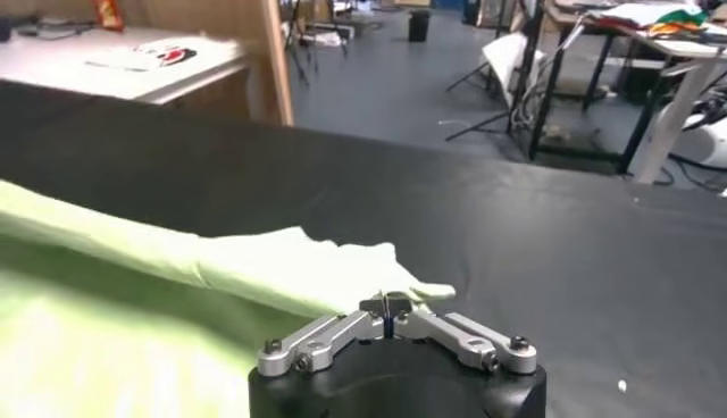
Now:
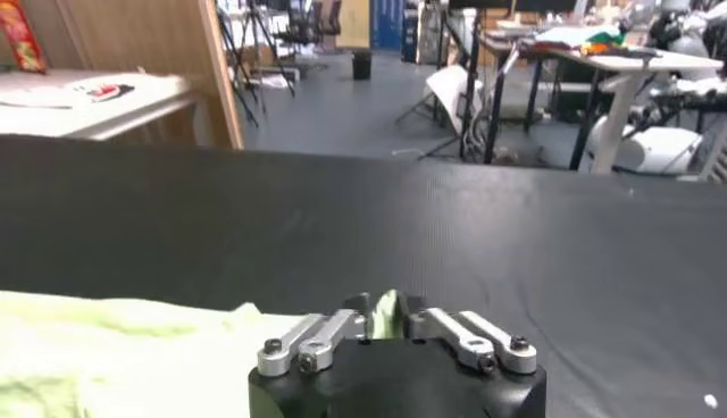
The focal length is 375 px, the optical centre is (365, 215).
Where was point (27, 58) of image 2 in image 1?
[107, 16]
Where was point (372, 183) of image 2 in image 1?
[394, 169]
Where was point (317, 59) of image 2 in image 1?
[373, 16]
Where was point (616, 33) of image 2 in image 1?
[696, 11]
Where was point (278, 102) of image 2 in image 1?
[331, 62]
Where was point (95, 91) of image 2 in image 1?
[164, 55]
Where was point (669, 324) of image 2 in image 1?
[619, 324]
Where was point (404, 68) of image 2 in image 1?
[464, 31]
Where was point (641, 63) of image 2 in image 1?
[715, 50]
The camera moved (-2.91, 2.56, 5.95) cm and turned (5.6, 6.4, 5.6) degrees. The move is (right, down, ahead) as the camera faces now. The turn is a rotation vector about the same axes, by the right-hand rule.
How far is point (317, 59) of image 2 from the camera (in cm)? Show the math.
In image 1: (373, 16)
Lens distortion: small
Without the rotation = (373, 16) rotated by (-5.6, -6.4, -5.6) degrees = (315, 62)
Parallax in y = 62 - 59 = 3 px, too small to triangulate
Depth by eye ≈ 619.9 cm
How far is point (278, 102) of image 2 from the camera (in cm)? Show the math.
In image 1: (331, 62)
Lens distortion: small
Without the rotation = (331, 62) rotated by (-5.6, -6.4, -5.6) degrees = (277, 107)
Parallax in y = 107 - 102 = 5 px, too small to triangulate
Depth by eye ≈ 392.8 cm
